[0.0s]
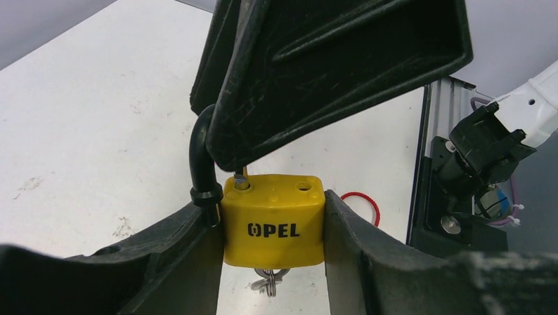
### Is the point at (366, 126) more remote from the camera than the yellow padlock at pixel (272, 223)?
yes

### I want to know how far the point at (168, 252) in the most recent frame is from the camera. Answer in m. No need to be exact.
0.07 m

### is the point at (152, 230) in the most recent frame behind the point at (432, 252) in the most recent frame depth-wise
no

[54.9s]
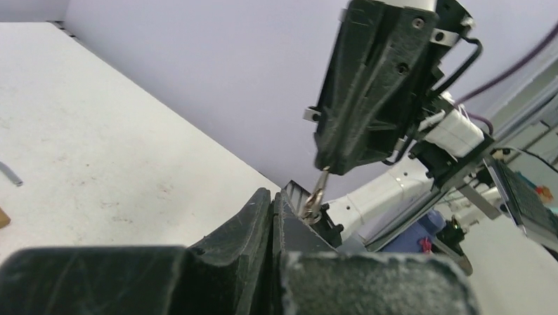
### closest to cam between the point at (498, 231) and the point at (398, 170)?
the point at (398, 170)

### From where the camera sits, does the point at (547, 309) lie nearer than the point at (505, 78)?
no

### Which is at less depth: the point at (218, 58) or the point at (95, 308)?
the point at (95, 308)

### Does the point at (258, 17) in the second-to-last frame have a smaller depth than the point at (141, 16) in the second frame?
yes

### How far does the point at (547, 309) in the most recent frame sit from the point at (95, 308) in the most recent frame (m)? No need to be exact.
2.76 m

